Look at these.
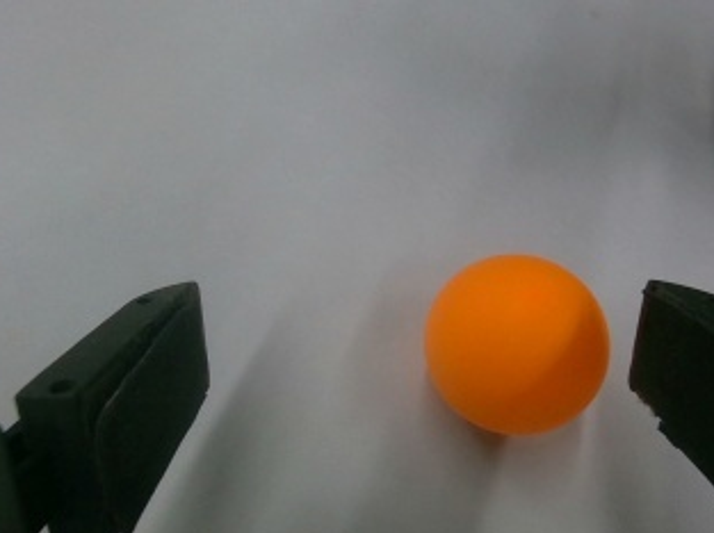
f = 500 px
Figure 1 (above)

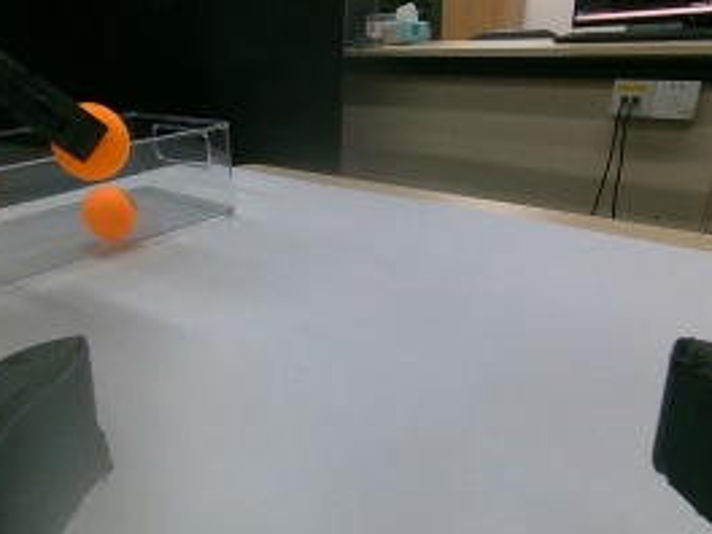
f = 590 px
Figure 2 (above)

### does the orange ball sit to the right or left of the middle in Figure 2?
Left.

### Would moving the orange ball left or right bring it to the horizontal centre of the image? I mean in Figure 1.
Left.

